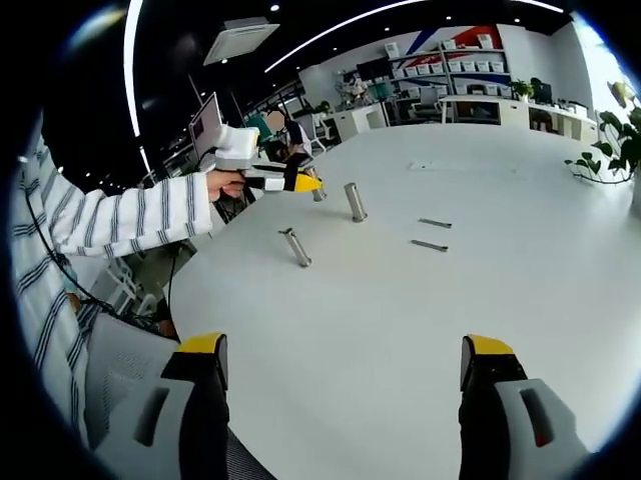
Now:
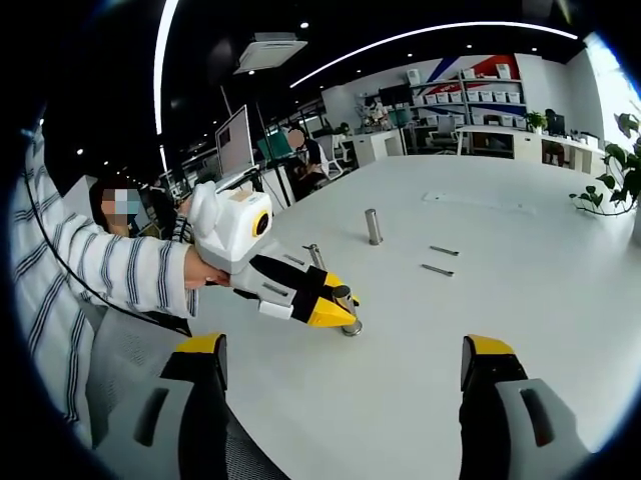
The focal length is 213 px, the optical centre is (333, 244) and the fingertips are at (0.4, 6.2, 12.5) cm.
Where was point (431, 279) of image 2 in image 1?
[423, 256]
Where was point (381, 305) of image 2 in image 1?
[368, 289]
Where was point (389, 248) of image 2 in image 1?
[374, 224]
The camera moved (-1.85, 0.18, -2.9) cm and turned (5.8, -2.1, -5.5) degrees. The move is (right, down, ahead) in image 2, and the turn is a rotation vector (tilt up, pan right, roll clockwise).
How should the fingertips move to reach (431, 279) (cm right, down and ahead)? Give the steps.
Same point in image 1: (423, 256)
Lens distortion: small
Corrected for the turn = (423, 256) rotated by (-5.8, 2.1, 5.5) degrees = (431, 287)
Disparity in y = 287 - 279 = 8 px, too small to triangulate
Depth ≈ 27.4 cm
Right of the camera ≈ 13.7 cm
Down from the camera ≈ 4.9 cm
From the fingertips = (right, down, depth) - fingertips = (13.7, 4.9, 27.4) - (0.4, 6.2, 12.5) = (13.3, -1.3, 14.9) cm
Between the fingers? no
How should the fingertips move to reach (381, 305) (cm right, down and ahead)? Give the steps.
Same point in image 1: (368, 289)
Lens distortion: too large to triangulate
Depth ≈ 26.5 cm
Right of the camera ≈ 6.2 cm
Down from the camera ≈ 7.9 cm
From the fingertips = (right, down, depth) - fingertips = (6.2, 7.9, 26.5) - (0.4, 6.2, 12.5) = (5.8, 1.7, 14.0) cm
Between the fingers? no
